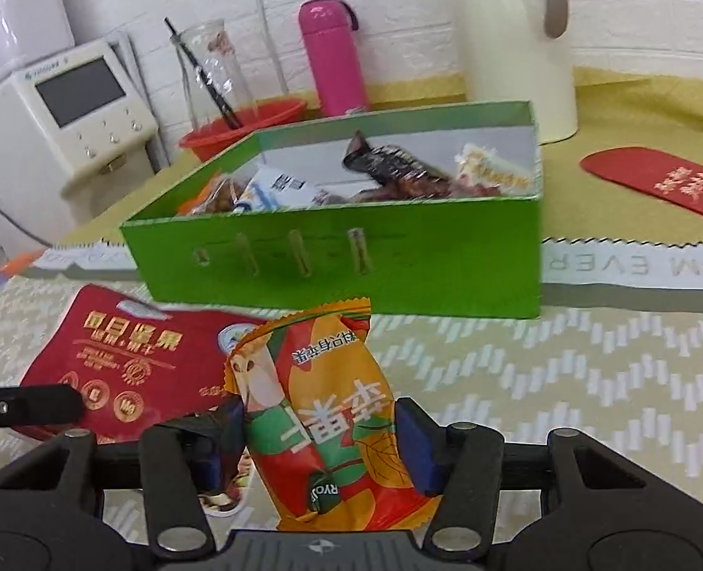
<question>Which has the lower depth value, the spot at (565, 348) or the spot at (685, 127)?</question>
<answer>spot at (565, 348)</answer>
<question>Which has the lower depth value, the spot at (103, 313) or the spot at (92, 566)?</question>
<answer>spot at (92, 566)</answer>
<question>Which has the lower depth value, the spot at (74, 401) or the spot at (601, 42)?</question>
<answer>spot at (74, 401)</answer>
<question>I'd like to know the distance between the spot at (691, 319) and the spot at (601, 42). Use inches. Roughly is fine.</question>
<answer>17</answer>
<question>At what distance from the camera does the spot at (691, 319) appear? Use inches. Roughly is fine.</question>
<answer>8</answer>
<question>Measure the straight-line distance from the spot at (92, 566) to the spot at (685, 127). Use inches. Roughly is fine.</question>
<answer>25</answer>
